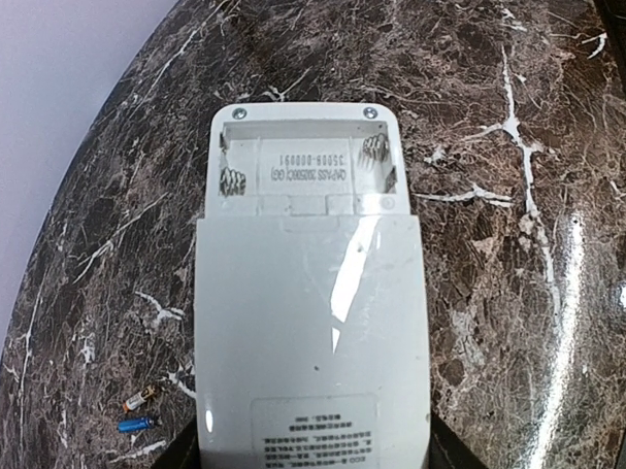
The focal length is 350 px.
Between the point at (418, 454) and the point at (223, 133), which is nearer the lens?
Of the point at (418, 454) and the point at (223, 133), the one nearer the lens is the point at (418, 454).
Which one is more distant from the lens: the point at (44, 178) or the point at (185, 145)?
Of the pair the point at (44, 178) and the point at (185, 145), the one farther out is the point at (44, 178).
Is the gap between the camera and the point at (76, 207) smaller than 20cm?
Nope.
Say whether the point at (371, 387) is located less than 4cm from the camera that shot this.
Nope.
Please report the distance between the lens and the point at (432, 174). (in centimetres)
The depth at the point at (432, 174) is 24.9cm.
What's the distance between the point at (432, 174) and the point at (371, 387), in centimetres?
The point at (432, 174) and the point at (371, 387) sit about 20.7cm from each other.
How far would I have to move to get from the point at (185, 145) to the point at (76, 207) in a straight line, in centimetres?
Straight-line distance, the point at (185, 145) to the point at (76, 207): 19.9cm.
